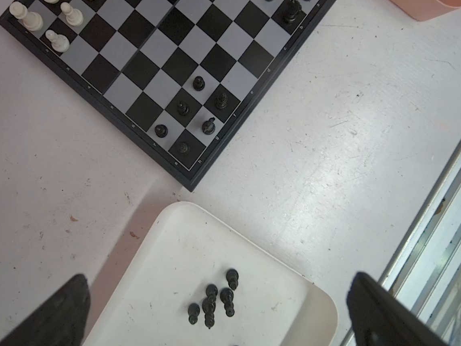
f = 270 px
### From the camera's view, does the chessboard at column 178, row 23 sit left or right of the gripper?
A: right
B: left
B: left

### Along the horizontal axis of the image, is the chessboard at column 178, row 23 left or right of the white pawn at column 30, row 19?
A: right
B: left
A: right

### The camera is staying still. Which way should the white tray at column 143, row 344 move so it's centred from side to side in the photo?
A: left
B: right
B: right

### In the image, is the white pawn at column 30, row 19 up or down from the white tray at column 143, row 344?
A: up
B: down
A: up

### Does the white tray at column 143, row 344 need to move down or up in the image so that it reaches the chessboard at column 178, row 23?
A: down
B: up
B: up

